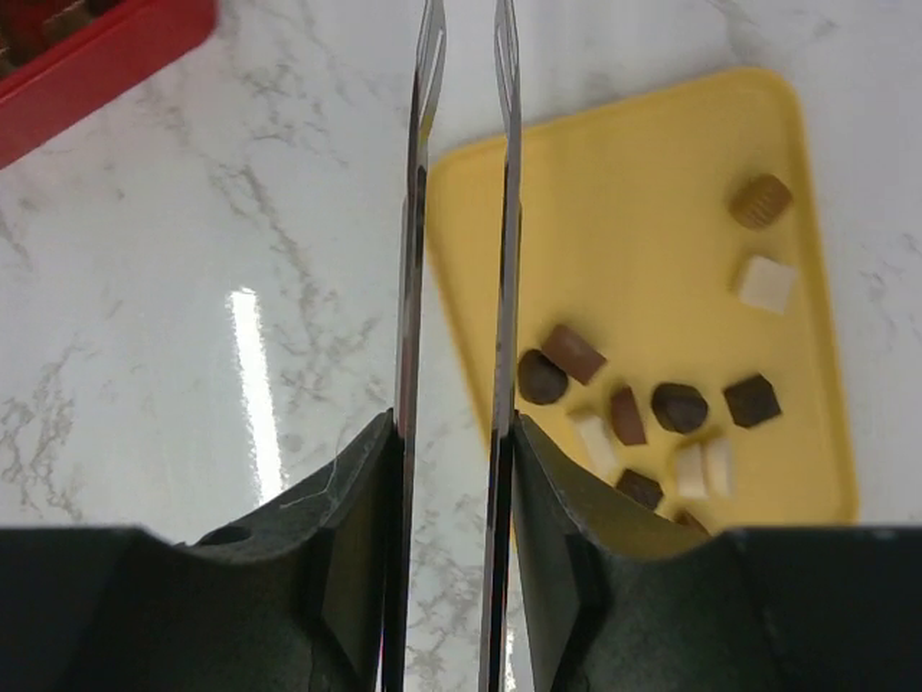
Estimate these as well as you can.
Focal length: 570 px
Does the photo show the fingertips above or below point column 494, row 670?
Above
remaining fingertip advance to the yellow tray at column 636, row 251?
About 6.9 inches
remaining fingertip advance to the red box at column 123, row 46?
About 7.8 inches
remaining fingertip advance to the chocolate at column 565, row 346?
About 5.1 inches
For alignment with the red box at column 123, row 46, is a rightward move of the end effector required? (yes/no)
No
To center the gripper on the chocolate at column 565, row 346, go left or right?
Right
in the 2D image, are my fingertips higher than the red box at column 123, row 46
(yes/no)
No
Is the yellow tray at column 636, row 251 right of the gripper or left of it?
Right
